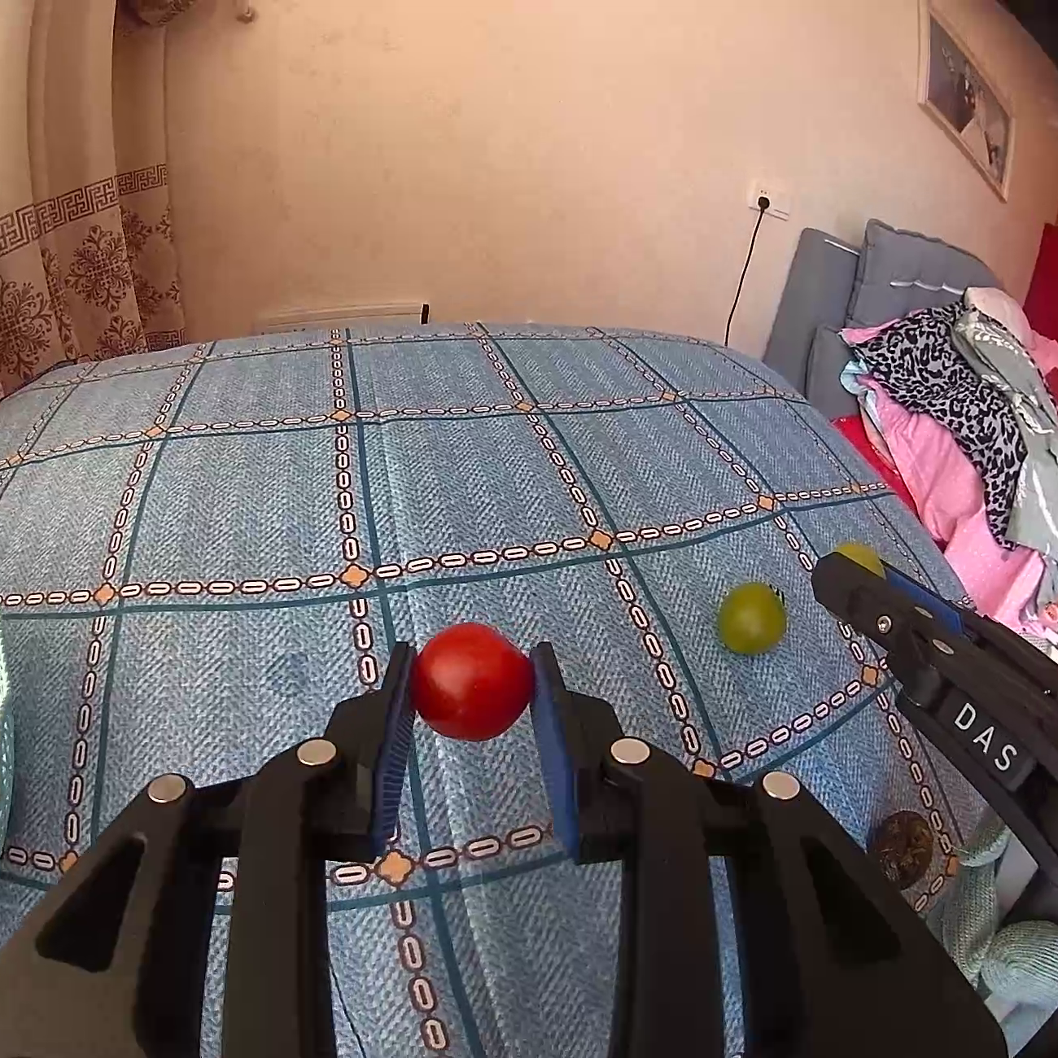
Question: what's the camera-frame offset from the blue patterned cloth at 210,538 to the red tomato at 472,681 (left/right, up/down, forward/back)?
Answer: Right: 13.1 cm; down: 3.0 cm; back: 12.4 cm

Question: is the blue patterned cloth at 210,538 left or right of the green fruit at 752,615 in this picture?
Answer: Left

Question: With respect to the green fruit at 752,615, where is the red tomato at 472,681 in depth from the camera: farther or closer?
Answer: Closer

